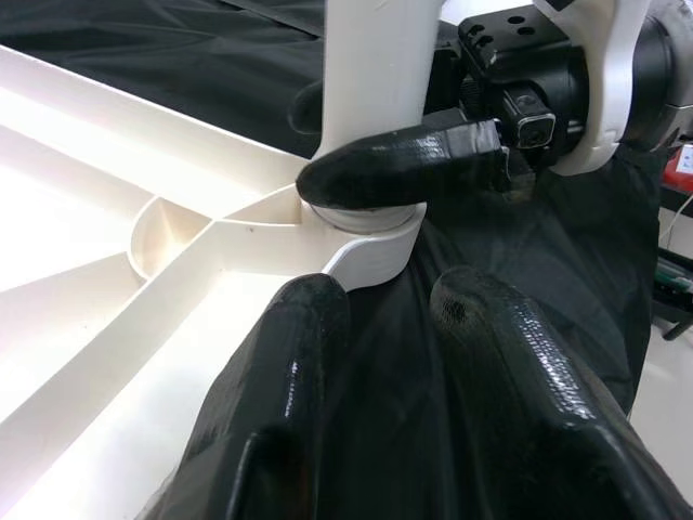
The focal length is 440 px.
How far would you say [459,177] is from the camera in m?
0.14

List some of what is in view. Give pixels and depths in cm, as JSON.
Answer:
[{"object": "corner socket", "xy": [363, 232], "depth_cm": 15.6}]

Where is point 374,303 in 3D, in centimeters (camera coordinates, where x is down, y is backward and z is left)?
(1.8, -18.2, -1.0)

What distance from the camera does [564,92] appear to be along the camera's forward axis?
0.14 metres

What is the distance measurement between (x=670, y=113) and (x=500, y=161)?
6.9 centimetres

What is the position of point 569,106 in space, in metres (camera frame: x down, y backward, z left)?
(-0.049, -0.141, -0.070)

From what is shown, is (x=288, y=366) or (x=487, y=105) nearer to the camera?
(x=288, y=366)

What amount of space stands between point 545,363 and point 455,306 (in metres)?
0.03

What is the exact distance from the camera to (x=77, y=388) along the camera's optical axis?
0.388ft

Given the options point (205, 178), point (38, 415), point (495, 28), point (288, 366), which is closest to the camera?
point (288, 366)

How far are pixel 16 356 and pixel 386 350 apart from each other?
123mm

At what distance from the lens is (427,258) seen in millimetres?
198

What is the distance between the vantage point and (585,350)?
0.590 ft

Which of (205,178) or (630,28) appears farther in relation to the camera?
(205,178)

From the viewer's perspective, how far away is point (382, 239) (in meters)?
0.16

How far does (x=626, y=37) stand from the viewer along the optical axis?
12.8 centimetres

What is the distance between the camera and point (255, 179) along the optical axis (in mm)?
199

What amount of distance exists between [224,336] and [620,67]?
15.3 centimetres
